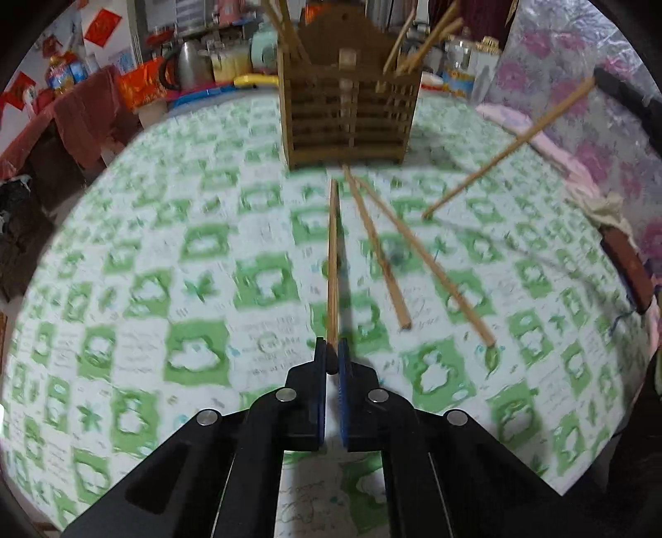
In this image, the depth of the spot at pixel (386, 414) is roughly 7 cm.
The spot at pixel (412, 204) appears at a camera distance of 23 cm.
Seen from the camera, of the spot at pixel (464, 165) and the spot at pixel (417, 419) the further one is the spot at pixel (464, 165).
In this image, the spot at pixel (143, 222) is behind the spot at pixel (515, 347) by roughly 5 cm.
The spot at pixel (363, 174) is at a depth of 25 cm.
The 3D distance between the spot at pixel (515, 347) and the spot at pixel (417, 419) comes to 13 cm.
